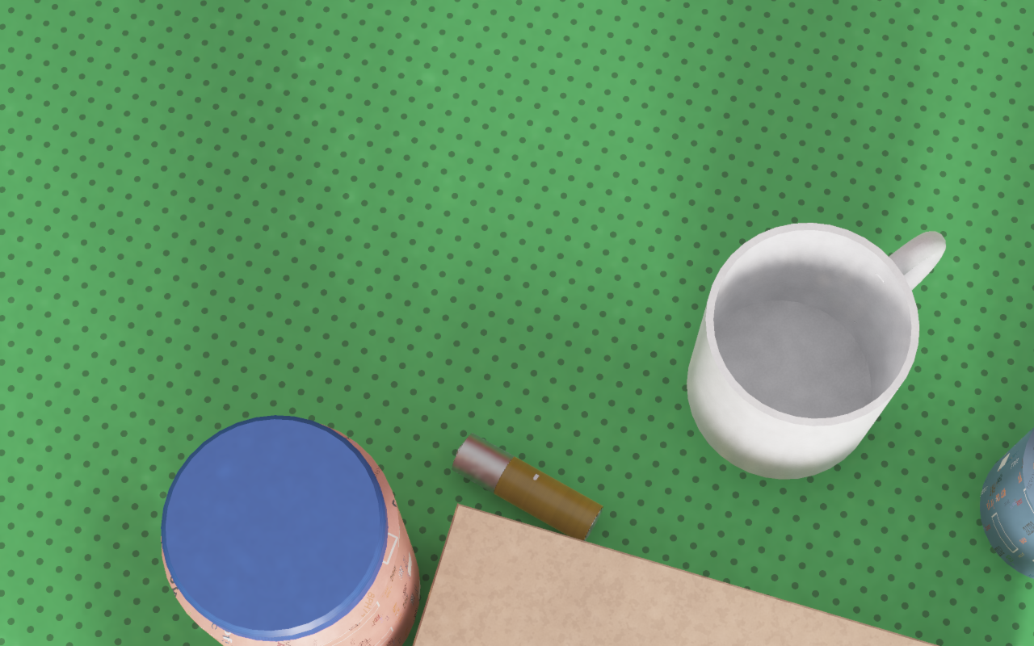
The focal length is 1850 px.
Question: What depth would a depth sensor at the camera report for the mug located at <804, 346>?
Answer: 812 millimetres.

Question: Check: the jar located at <288, 539> nearer than 290 millimetres to camera?
Answer: No.

Question: Can you tell how far the spot at <697, 371> is from the camera?
Answer: 764 millimetres.

Question: So how far away from us is the spot at <800, 321> in this picture?
Answer: 815 millimetres.

Question: Depth check: is the spot at <931, 129> in front of the spot at <786, 234> from the camera's point of view?
Answer: No.

Question: How far off is the spot at <800, 321> from the spot at <596, 14>?
Answer: 176 millimetres.

